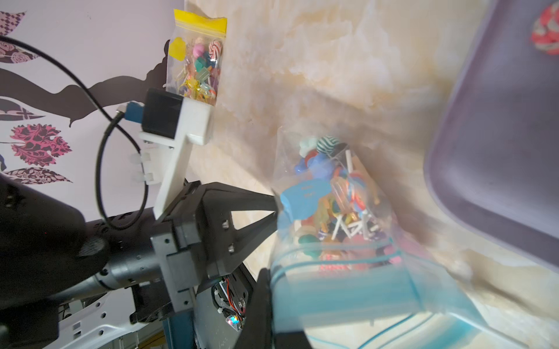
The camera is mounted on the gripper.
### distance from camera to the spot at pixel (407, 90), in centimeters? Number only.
13.4

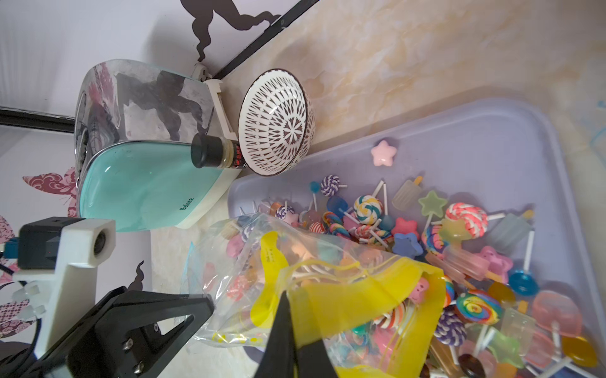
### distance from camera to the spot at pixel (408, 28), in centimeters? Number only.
20.9

